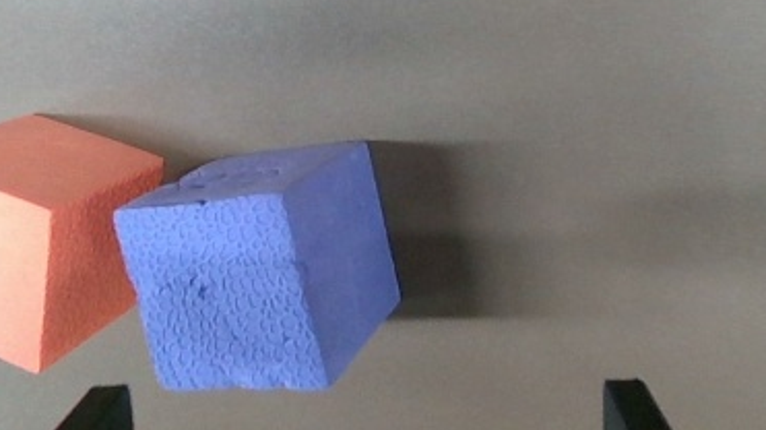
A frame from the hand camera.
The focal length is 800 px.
Looking at the image, does the purple block sit to the right of the end effector?
a) Yes b) No
-> b
Looking at the image, does the orange cube sit to the right of the end effector?
a) Yes b) No
-> b
What vertical offset, in the gripper frame, lies between the purple block and the gripper's approach axis?
-> Up: 0.3 inches
Compute the distance along the gripper's forward axis from the finger tips to the orange cube.
a) 3.4 inches b) 1.6 inches c) 0.7 inches d) 7.5 inches
-> a
how far is the purple block in front of gripper along the direction its pointing
a) 4.1 inches b) 7.5 inches c) 1.2 inches d) 2.2 inches
-> d
